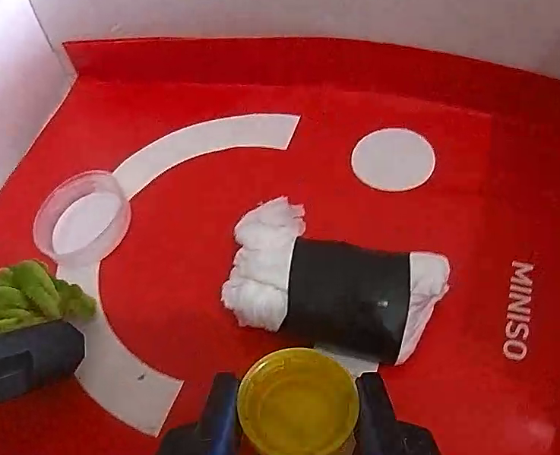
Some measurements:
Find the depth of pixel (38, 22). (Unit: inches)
8.4 in from the camera.
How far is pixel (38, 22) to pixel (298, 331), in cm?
About 21.5 cm, straight-line.
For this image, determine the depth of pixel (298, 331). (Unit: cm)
Its depth is about 13.2 cm.
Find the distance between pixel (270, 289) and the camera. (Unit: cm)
It's about 13.3 cm away.
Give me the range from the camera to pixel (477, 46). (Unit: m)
The camera is 0.159 m from pixel (477, 46).
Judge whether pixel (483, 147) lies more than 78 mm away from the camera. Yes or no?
yes
